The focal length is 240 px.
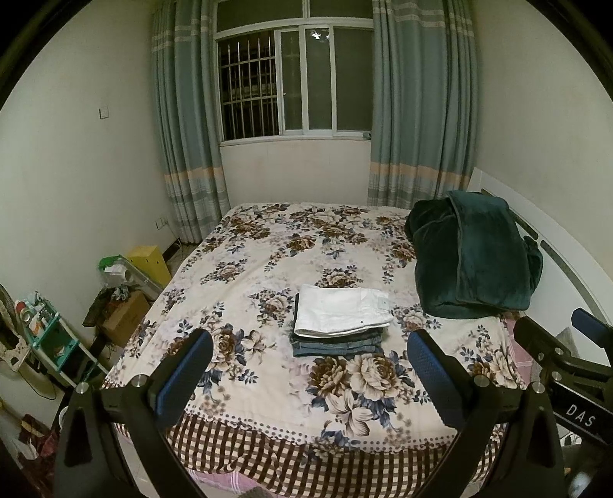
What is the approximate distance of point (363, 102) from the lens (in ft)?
5.258

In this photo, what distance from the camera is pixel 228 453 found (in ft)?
1.419

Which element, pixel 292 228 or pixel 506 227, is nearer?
pixel 506 227

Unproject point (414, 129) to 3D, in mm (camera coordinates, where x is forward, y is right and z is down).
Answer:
(1469, 798, -896)

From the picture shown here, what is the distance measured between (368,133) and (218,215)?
150.4 centimetres

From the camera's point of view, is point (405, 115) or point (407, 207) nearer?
point (405, 115)

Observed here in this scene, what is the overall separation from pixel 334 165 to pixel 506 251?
4.695ft

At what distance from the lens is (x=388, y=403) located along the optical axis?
56.4 centimetres

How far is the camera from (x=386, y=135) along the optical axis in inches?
60.01

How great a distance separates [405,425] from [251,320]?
66.1 cm

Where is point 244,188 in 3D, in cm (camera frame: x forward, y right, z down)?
(206.6, -56.7, -55.6)

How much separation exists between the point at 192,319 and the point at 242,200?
58.20 inches

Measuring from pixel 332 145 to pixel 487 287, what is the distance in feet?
4.954

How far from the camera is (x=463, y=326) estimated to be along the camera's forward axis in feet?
2.547

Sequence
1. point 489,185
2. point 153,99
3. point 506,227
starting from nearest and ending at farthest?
point 506,227 < point 489,185 < point 153,99

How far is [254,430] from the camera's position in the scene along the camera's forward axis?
50.0 centimetres

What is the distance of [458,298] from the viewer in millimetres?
771

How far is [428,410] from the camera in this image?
0.518 meters

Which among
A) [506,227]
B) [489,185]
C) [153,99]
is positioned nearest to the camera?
[506,227]

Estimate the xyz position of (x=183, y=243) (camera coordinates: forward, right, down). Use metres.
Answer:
(2.273, -1.307, -0.067)

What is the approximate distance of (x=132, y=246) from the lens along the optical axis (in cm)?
163.9

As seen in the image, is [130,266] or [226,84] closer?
[130,266]

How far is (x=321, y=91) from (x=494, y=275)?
1757mm
